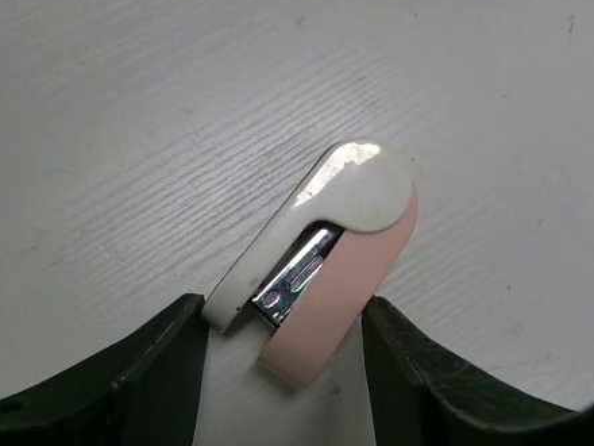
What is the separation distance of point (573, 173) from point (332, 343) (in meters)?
0.104

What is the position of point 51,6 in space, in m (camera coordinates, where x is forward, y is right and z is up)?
(0.163, -0.074, 0.066)

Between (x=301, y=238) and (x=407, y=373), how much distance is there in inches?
2.45

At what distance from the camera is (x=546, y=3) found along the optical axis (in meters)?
0.187

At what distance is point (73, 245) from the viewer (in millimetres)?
151

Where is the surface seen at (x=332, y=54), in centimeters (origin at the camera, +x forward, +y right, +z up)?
(17.2, 1.2, 5.4)

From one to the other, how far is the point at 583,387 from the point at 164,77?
0.534 ft

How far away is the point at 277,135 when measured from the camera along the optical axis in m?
0.165

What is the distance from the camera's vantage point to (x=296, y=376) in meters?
0.136

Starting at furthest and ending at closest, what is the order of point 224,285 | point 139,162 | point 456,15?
point 456,15 > point 139,162 > point 224,285

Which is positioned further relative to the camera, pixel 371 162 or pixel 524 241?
pixel 524 241

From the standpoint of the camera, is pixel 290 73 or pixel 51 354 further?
pixel 290 73

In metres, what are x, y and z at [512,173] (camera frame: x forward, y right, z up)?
(0.173, 0.071, 0.016)

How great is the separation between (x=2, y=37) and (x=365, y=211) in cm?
11.9

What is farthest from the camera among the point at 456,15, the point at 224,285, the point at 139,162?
the point at 456,15

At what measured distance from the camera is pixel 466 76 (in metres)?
0.177

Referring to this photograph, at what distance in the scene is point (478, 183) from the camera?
171mm

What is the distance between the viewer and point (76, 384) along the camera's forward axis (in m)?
0.083

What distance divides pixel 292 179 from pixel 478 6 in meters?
0.090

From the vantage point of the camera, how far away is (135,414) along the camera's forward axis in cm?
8.3

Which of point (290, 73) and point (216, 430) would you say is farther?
point (290, 73)

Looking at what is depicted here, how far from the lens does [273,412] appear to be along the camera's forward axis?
149 millimetres
